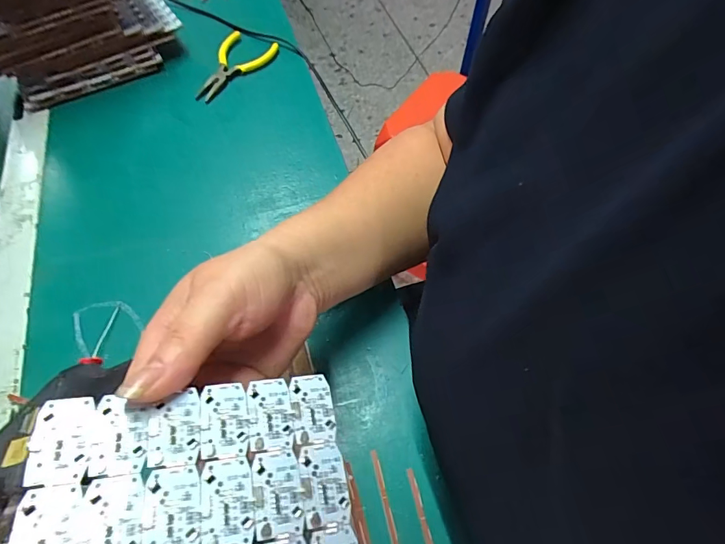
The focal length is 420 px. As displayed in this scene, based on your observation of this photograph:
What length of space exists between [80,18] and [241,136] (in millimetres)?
209

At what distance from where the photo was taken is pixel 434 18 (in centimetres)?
208.9

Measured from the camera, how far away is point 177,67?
525mm

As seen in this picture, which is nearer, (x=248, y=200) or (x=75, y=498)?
(x=75, y=498)

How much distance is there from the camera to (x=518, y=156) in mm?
189

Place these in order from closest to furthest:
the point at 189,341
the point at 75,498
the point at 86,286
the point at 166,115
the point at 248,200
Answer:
the point at 75,498, the point at 189,341, the point at 86,286, the point at 248,200, the point at 166,115

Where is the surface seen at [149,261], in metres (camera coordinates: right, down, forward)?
(-0.190, -0.010, 0.373)

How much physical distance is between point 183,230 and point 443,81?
0.77 metres

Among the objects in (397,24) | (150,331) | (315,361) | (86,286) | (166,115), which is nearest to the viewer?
(150,331)

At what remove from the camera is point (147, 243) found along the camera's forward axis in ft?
1.25

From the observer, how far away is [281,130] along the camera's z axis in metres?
0.47

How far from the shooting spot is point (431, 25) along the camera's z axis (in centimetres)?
208.3

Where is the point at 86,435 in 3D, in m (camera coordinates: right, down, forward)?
(-0.099, 0.059, 0.150)

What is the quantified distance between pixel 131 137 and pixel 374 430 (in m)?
0.40

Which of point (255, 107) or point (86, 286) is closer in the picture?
point (86, 286)

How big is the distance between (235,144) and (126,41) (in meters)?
0.19

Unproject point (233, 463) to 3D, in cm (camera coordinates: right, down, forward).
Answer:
(-4.9, 7.2, 15.9)

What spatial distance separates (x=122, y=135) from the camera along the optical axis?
1.498 ft

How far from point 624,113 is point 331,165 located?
318 mm

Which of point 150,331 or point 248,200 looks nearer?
point 150,331

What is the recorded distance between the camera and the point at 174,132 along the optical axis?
463 mm

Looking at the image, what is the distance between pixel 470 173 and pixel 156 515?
0.19 m

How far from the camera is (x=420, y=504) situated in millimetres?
279
